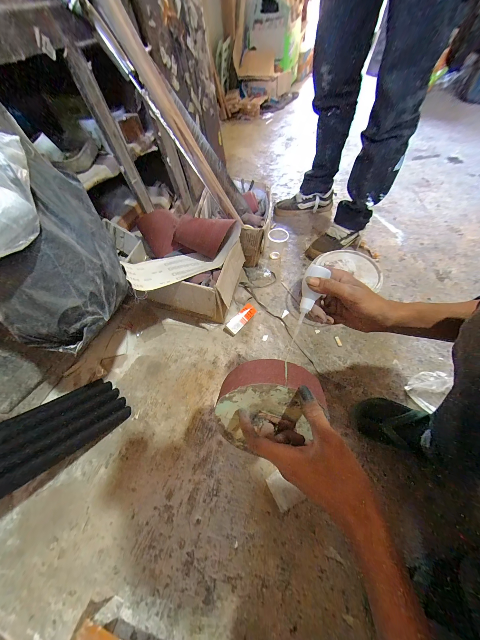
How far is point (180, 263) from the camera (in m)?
0.521
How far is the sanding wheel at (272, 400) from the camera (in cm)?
30.0
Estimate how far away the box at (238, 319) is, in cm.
64.6
